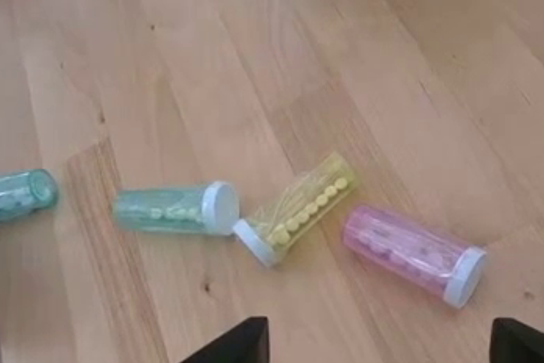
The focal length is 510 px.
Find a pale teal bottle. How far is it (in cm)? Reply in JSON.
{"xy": [194, 210], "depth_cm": 25.0}
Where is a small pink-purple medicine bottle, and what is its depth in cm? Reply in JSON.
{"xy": [424, 255], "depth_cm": 21.9}
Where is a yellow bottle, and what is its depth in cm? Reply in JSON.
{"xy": [271, 229], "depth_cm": 24.2}
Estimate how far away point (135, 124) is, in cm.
31.2
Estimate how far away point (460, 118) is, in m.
0.263
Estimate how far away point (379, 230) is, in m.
0.230
